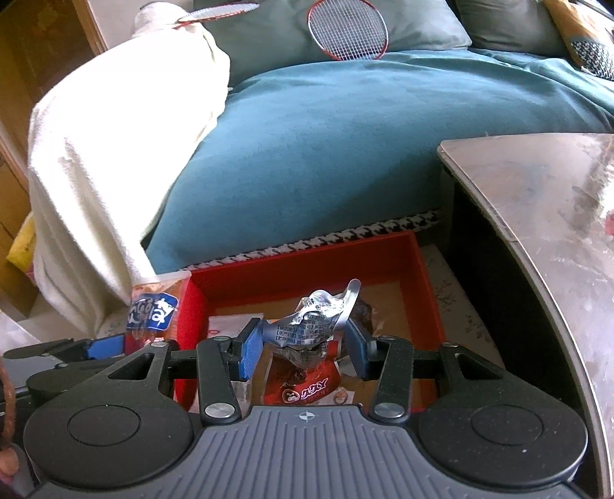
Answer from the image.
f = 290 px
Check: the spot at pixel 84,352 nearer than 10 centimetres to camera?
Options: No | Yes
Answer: No
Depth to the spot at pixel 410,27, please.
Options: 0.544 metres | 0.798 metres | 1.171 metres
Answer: 0.544 metres
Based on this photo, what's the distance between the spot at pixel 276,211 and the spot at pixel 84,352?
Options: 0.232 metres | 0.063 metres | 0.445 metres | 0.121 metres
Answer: 0.232 metres
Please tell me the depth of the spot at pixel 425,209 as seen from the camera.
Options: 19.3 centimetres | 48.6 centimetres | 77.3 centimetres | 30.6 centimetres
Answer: 30.6 centimetres
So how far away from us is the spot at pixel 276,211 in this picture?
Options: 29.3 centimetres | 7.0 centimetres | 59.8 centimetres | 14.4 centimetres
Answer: 29.3 centimetres
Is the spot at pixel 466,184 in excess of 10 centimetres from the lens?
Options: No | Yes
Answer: Yes
